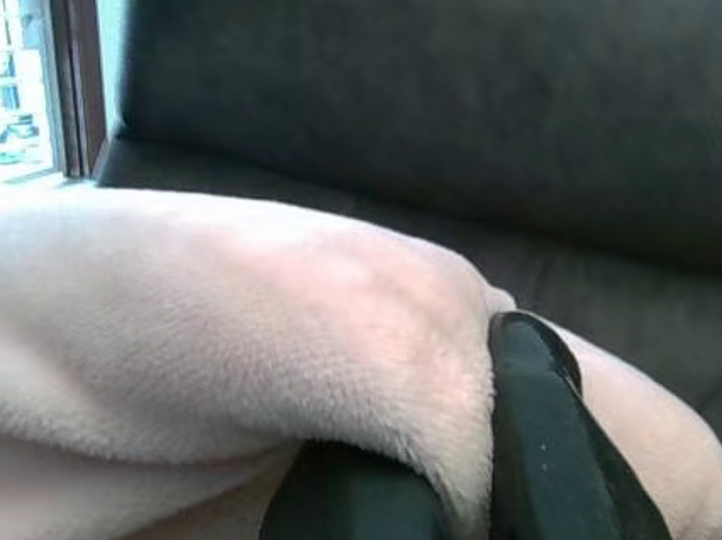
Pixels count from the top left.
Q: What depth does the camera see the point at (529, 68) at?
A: 18 in
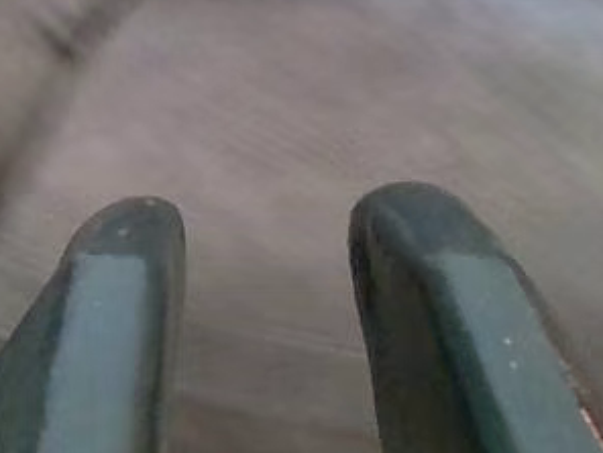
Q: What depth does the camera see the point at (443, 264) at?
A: 3 in
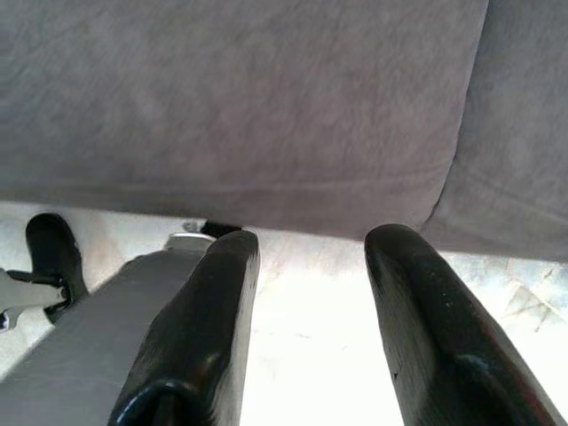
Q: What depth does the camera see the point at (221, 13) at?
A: 7 in
